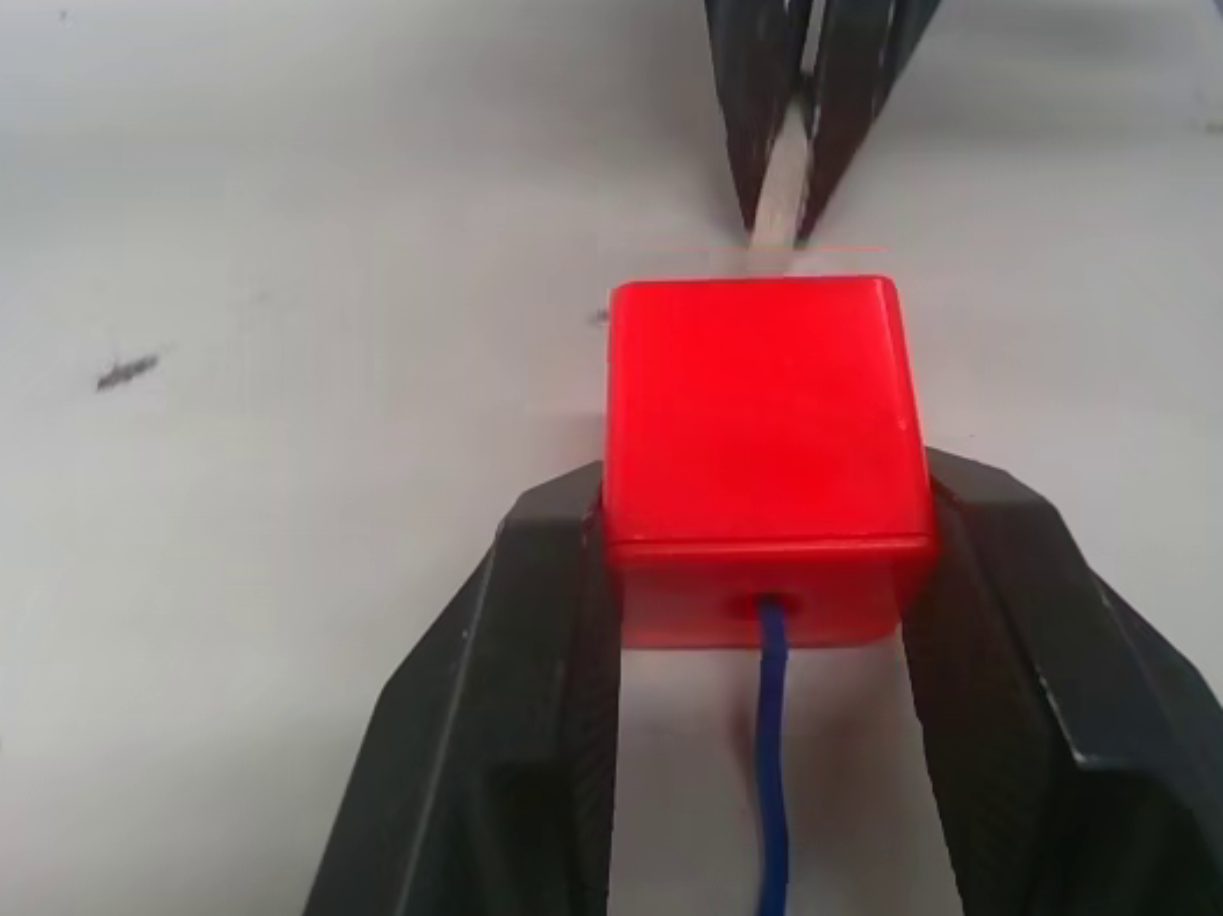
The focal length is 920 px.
Operator: The red block — how wide is it in reality (m)?
Robot: About 0.028 m.
